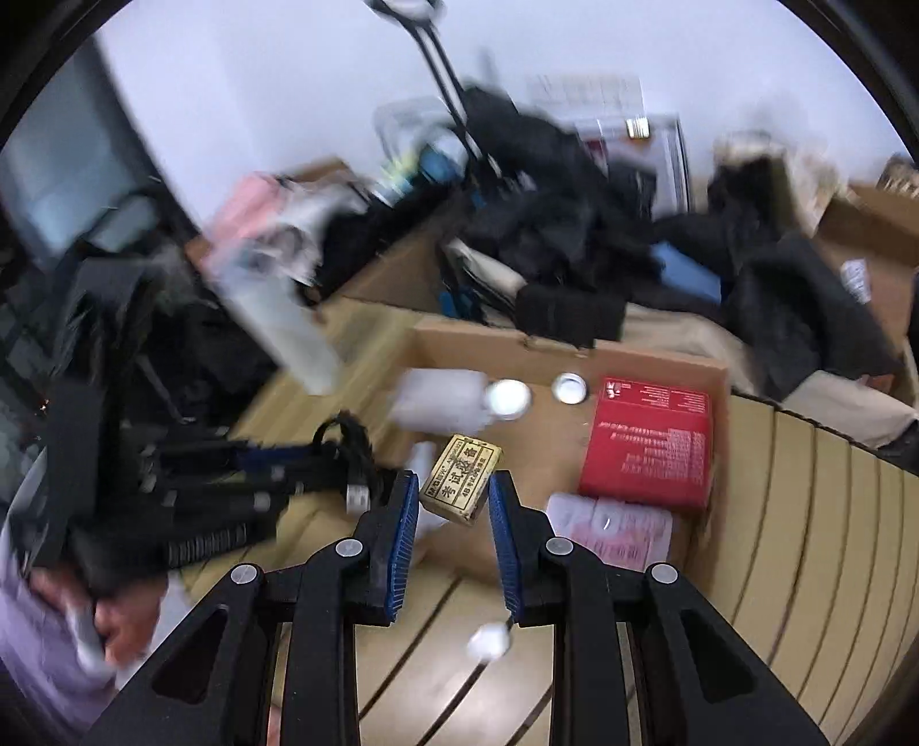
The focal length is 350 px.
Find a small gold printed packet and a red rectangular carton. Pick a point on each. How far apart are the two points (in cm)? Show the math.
Small gold printed packet: at (461, 486), depth ≈ 12.3 cm
Red rectangular carton: at (647, 442), depth ≈ 24.9 cm
Gap in the image plane ≈ 15.0 cm
Depth gap = 24.9 − 12.3 = 12.6 cm
Distance = √(gap in the image plane² + depth gap²) = √(15.0² + 12.6²) = 19.6 cm
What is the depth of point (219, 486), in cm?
10.5
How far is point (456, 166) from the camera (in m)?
0.677
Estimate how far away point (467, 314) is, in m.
0.627
